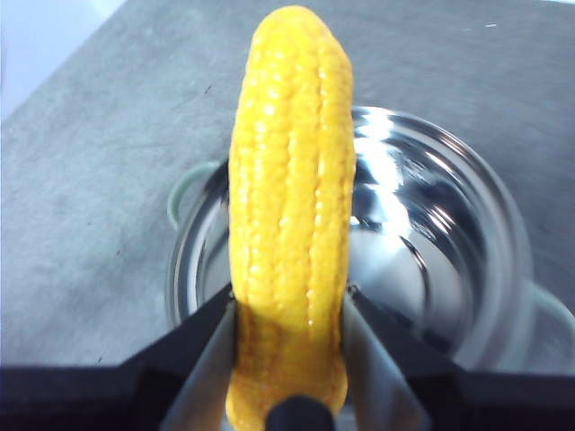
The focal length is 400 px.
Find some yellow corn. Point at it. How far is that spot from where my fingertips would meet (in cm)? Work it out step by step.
Where the fingertips would meet: pixel (294, 292), depth ≈ 13.4 cm
Yellow corn: pixel (292, 156), depth ≈ 11.6 cm
Ahead = object depth − fingertip depth = 11.6 − 13.4 = -1.8 cm
Right of the fingertips ≈ -0.1 cm
Down from the fingertips ≈ -4.2 cm
Total distance = √(ahead² + right² + down²) = √((-1.8)² + (-0.1)² + (-4.2)²) = 4.6 cm
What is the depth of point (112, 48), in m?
0.715
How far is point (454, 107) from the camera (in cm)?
45.5
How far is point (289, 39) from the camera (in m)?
0.117
